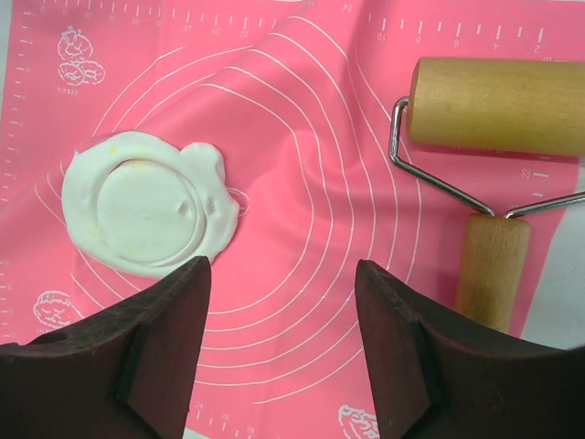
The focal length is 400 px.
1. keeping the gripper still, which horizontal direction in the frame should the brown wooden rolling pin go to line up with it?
left
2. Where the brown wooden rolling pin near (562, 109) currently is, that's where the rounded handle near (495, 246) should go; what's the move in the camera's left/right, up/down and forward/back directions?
right: 0.7 in / up: 2.3 in / back: 0.8 in
